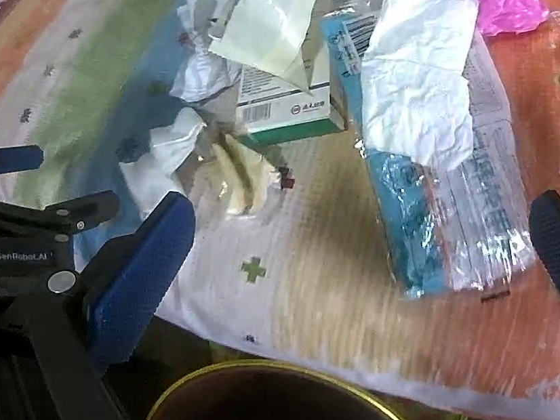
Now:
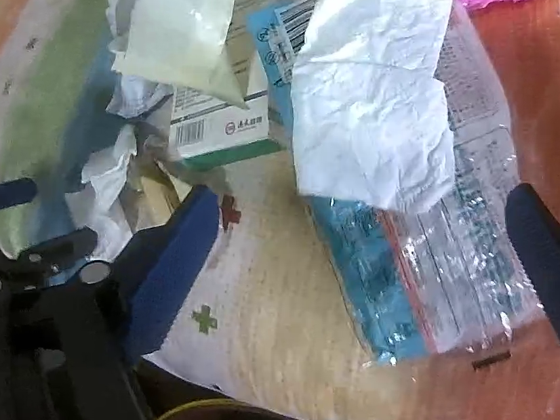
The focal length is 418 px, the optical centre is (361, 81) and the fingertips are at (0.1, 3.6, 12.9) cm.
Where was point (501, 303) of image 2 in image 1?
[503, 249]
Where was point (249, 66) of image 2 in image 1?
[313, 65]
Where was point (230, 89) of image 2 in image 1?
[301, 78]
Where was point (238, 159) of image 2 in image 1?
[293, 139]
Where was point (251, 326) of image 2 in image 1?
[297, 271]
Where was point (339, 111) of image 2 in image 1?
[396, 92]
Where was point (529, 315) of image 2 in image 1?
[524, 262]
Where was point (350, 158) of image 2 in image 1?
[402, 126]
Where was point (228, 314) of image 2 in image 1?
[278, 262]
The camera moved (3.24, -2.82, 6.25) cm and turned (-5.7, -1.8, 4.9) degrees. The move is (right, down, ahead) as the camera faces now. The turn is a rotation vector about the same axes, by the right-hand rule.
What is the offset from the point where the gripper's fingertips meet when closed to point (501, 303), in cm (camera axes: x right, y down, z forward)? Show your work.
Same point in image 1: (503, 249)
Lens distortion: too large to triangulate
Depth by eye ~ 14.5 cm
Right of the camera ~ 5.7 cm
Down from the camera ~ 9.0 cm
Offset = (right, down, depth) - fingertips = (5.7, 9.0, 14.5) - (0.1, 3.6, 12.9) = (5.6, 5.4, 1.6) cm
Between the fingers? no
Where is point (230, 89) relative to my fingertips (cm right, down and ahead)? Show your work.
Same point in image 1: (301, 78)
Lens distortion: small
With the camera's turn undone = (301, 78) rotated by (5.7, 1.8, -4.9) degrees = (312, 41)
Shift in x = 312 - 230 = 82 px
Pixels from centre = 312 - 361 = -49 px
Depth = (focal length * move right - pixels from centre * move ahead) / shift = (418 * 3.24 - (-49) * 6.25) / 82 = (1354.32 - (-306.25)) / 82 = 1660.57 / 82 = 20.3 cm
Right of the camera ~ -6.6 cm
Down from the camera ~ 0.4 cm
Offset = (right, down, depth) - fingertips = (-6.6, 0.4, 20.3) - (0.1, 3.6, 12.9) = (-6.7, -3.2, 7.4) cm
Between the fingers? no
